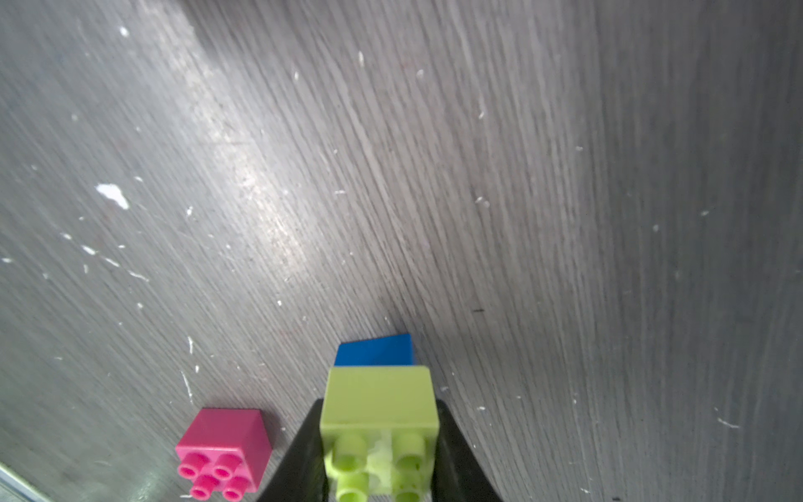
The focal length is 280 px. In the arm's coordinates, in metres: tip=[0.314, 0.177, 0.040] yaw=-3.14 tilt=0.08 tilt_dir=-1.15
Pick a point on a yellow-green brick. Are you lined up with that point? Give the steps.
Yellow-green brick: at (380, 413)
Where the gripper would land: (388, 413)
Offset right in the image ≈ -0.002 m
Offset up in the image ≈ 0.013 m
Image right, in the arm's axes = (cos(yaw), sin(yaw)) = (cos(-3.14), sin(-3.14)) = (-1.000, -0.002)
Image up, in the arm's axes = (-sin(yaw), cos(yaw)) = (0.002, -1.000)
Move = offset right × image right + offset up × image up = -0.002 × (-1.000, -0.002) + 0.013 × (0.002, -1.000) = (0.002, -0.013) m
New position = tip + move = (0.314, 0.177) + (0.002, -0.013) = (0.316, 0.164) m
Distance to move = √(0.002² + (-0.013)²) = 0.013 m
Lined up (within 0.02 m)? 0.013 < 0.02, so yes
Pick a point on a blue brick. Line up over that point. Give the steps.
Blue brick: at (389, 351)
Where the gripper would land: (388, 413)
Offset right in the image ≈ 0.000 m
Offset up in the image ≈ 0.005 m
Image right, in the arm's axes = (cos(yaw), sin(yaw)) = (cos(-3.14), sin(-3.14)) = (-1.000, -0.002)
Image up, in the arm's axes = (-sin(yaw), cos(yaw)) = (0.002, -1.000)
Move = offset right × image right + offset up × image up = 0.000 × (-1.000, -0.002) + 0.005 × (0.002, -1.000) = (0.000, -0.005) m
New position = tip + move = (0.314, 0.177) + (0.000, -0.005) = (0.314, 0.172) m
Distance to move = √(0.000² + (-0.005)²) = 0.005 m
Lined up to begin with (within 0.02 m)? 0.005 < 0.02, so yes
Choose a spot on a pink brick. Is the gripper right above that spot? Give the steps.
Pink brick: at (224, 448)
Where the gripper would land: (388, 413)
Offset right in the image ≈ -0.074 m
Offset up in the image ≈ -0.043 m
Image right, in the arm's axes = (cos(yaw), sin(yaw)) = (cos(-3.14), sin(-3.14)) = (-1.000, -0.002)
Image up, in the arm's axes = (-sin(yaw), cos(yaw)) = (0.002, -1.000)
Move = offset right × image right + offset up × image up = -0.074 × (-1.000, -0.002) + (-0.043) × (0.002, -1.000) = (0.074, 0.043) m
New position = tip + move = (0.314, 0.177) + (0.074, 0.043) = (0.388, 0.220) m
Distance to move = √(0.074² + 0.043²) = 0.086 m
Lined up (within 0.02 m)? 0.086 ≥ 0.02, so no
